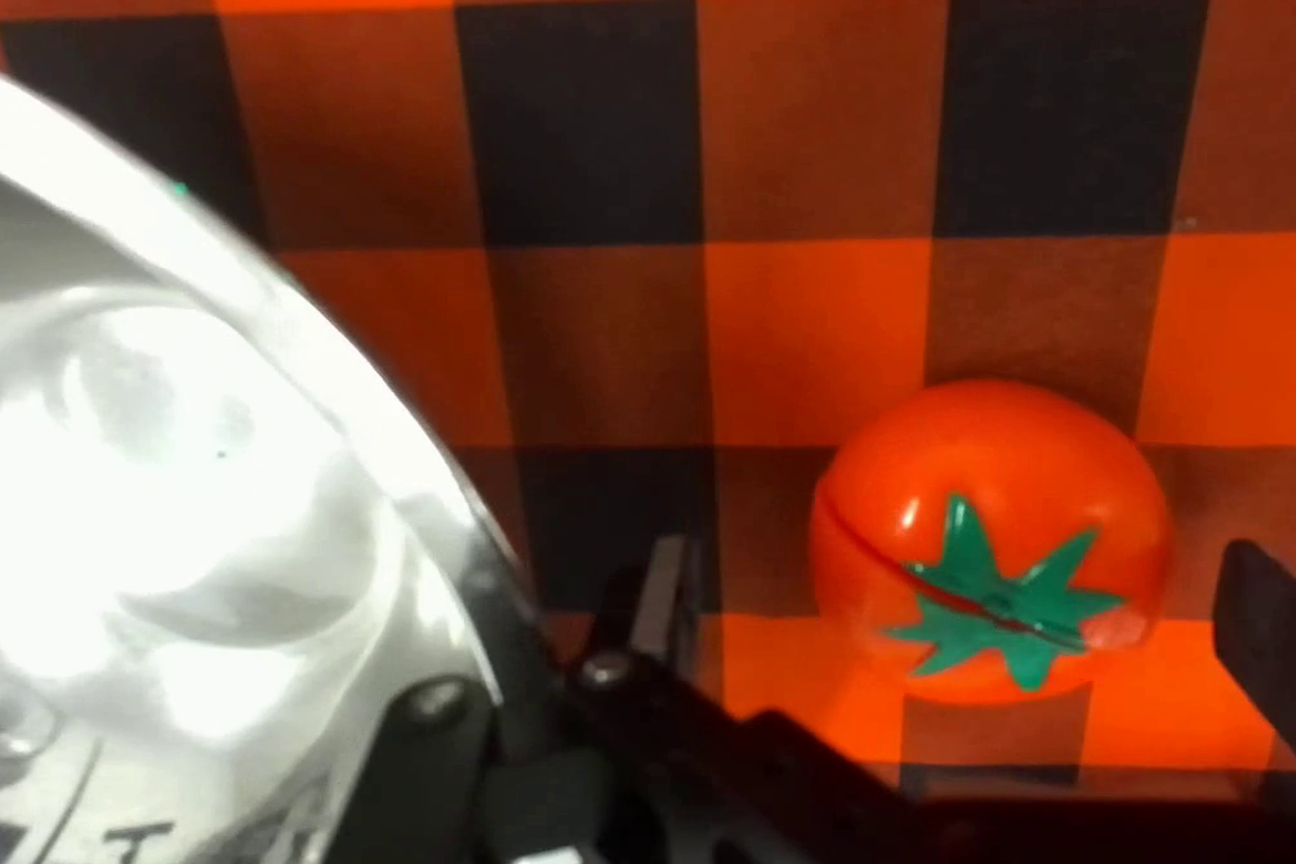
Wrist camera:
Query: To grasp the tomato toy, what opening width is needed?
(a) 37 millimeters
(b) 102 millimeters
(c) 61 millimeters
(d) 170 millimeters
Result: c
